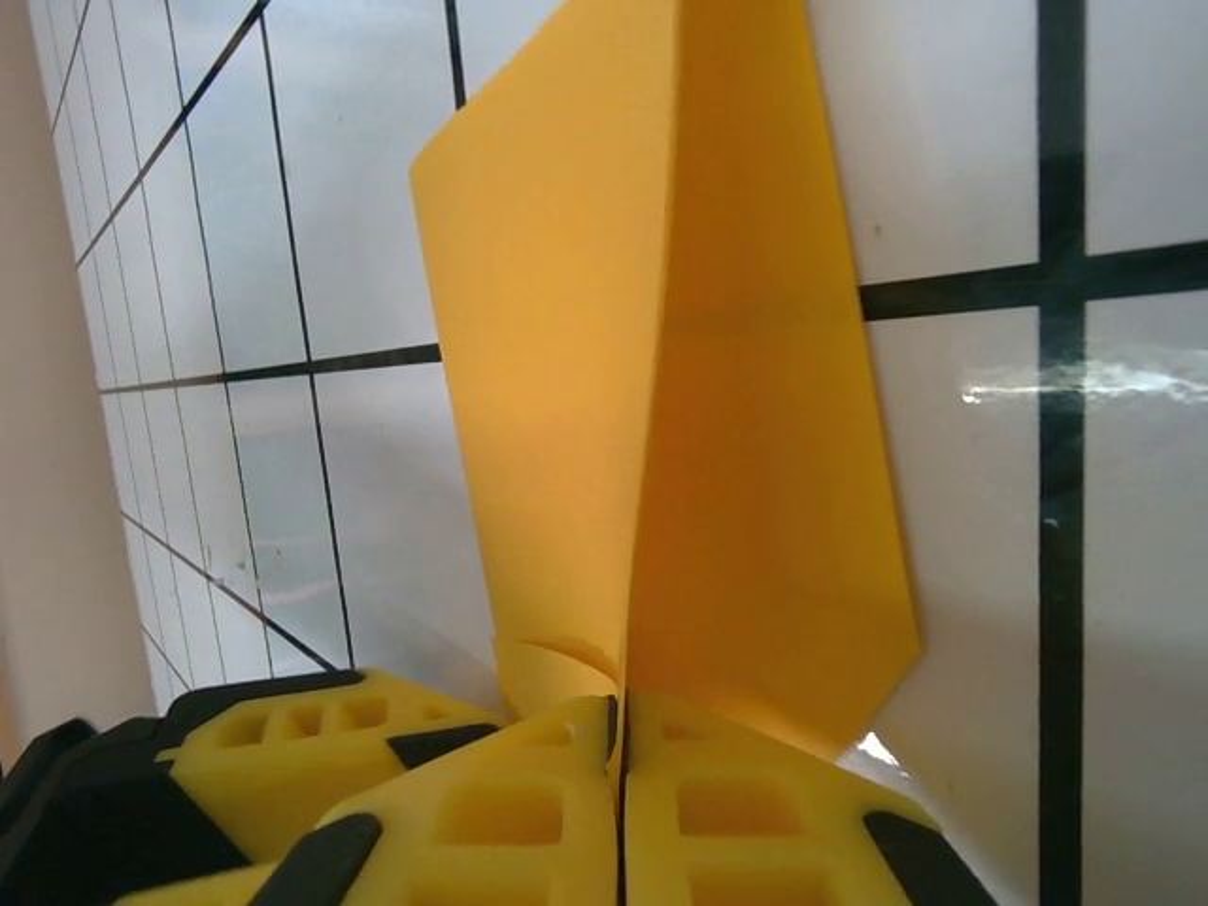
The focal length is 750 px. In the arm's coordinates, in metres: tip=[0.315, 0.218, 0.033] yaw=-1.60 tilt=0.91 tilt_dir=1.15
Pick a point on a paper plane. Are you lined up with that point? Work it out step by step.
Paper plane: at (735, 378)
Going straight down, the gripper lands at: (703, 698)
Error right in the picture ≈ 0.005 m
Error up in the picture ≈ 0.044 m
Picture right, in the arm's axes = (cos(yaw), sin(yaw)) = (cos(-1.60), sin(-1.60)) = (-0.029, -1.000)
Picture up, in the arm's axes = (-sin(yaw), cos(yaw)) = (1.000, -0.029)
Move = error right × picture right + error up × picture up = 0.005 × (-0.029, -1.000) + 0.044 × (1.000, -0.029) = (0.044, -0.006) m
Goal = tip + move = (0.315, 0.218) + (0.044, -0.006) = (0.359, 0.212) m
Distance to move = √(0.044² + (-0.006)²) = 0.044 m
Lined up (within 0.02 m)? 0.044 ≥ 0.02, so no
